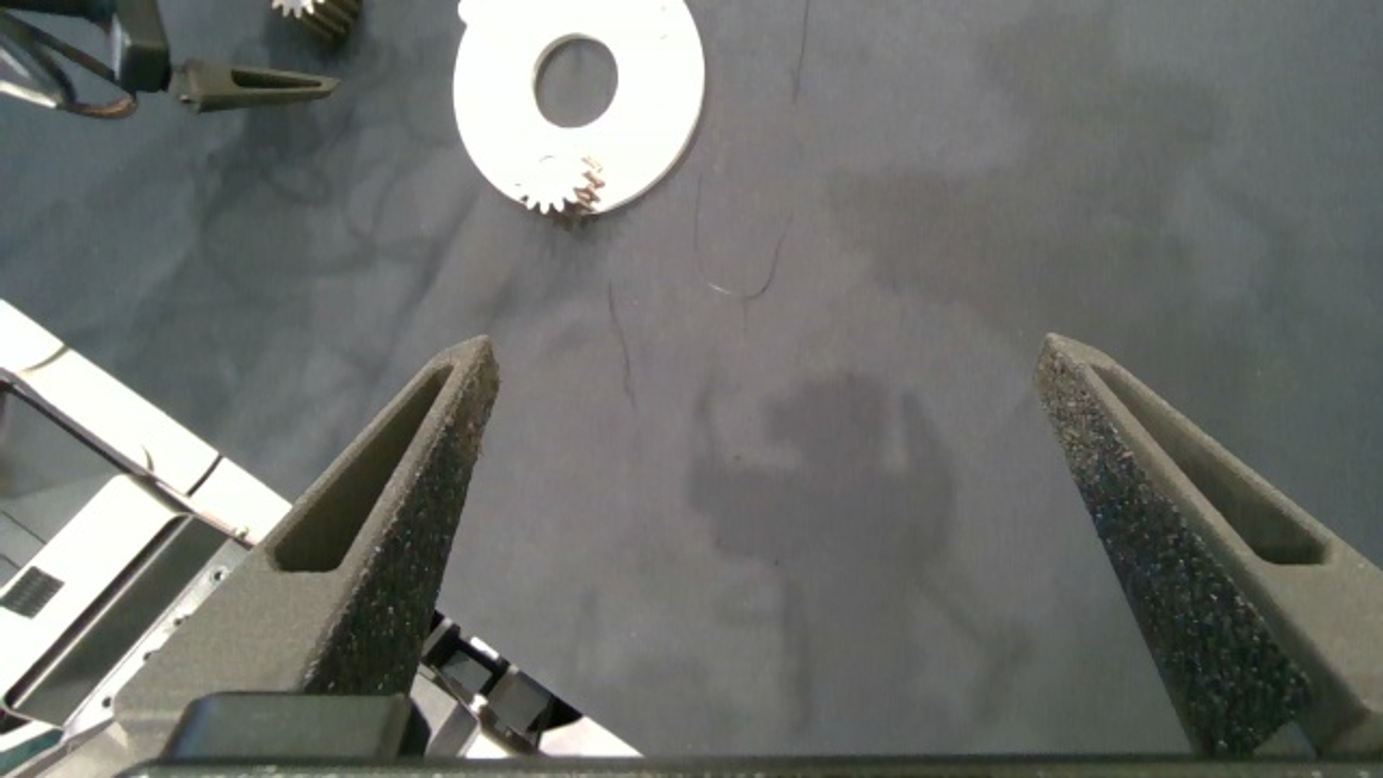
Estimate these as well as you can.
Work out how long the small silvery planetary gear located at (558,186) is. (Unit: m)
0.043 meters
is the small silvery planetary gear located at (558,186) over 0.01 meters wide
Yes or no?
Yes
Range to the small silvery planetary gear located at (558,186)? (Unit: m)
0.349 meters
